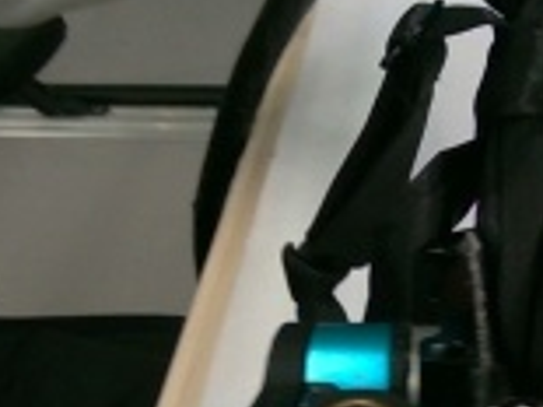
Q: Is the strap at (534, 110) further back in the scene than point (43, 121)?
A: nope
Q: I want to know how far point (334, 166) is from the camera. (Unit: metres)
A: around 0.370 meters
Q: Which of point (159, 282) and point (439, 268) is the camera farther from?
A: point (159, 282)
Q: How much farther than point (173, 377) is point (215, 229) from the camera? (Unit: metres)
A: around 0.096 meters
